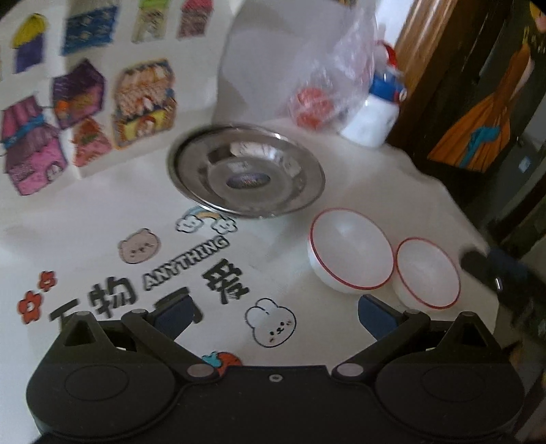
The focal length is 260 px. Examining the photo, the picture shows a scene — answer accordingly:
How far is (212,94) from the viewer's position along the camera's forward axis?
0.290 m

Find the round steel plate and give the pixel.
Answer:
(246,171)

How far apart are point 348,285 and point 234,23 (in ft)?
1.046

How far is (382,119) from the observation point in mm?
374

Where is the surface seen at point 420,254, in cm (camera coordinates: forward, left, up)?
(25.6, -16.5, -2.2)

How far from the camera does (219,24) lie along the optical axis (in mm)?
217

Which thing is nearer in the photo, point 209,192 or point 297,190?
point 209,192

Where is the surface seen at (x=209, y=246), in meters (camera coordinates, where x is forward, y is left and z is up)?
(0.228, 0.060, -0.010)

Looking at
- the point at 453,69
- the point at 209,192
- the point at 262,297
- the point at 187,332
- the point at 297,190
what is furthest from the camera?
the point at 453,69

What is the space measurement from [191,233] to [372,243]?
18.0cm

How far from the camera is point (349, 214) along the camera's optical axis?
25.0 cm

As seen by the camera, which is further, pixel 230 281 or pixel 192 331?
pixel 230 281

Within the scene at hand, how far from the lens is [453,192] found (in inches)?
39.51

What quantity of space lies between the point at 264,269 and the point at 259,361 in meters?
0.083

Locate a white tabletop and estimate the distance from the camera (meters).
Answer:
(358, 178), 0.361 meters

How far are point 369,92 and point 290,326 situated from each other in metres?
0.369

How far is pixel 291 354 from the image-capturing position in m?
0.188

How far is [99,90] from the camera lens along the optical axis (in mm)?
182

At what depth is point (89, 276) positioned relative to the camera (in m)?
0.176
